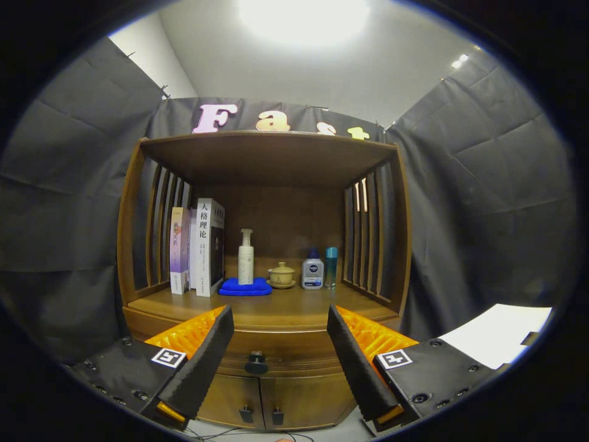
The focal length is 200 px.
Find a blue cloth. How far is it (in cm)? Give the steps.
Pixel: (255, 289)
Edge pixels: (221, 286), (270, 286)
Size in the image = 270 - 221 = 49 px
True size ≈ 12.3 cm
Depth = focal length · true size / size in the image = 200 · 12.3 / 49 = 50.2 cm
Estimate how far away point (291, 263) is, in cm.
65.1
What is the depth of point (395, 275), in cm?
33.1
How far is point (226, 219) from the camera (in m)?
0.645
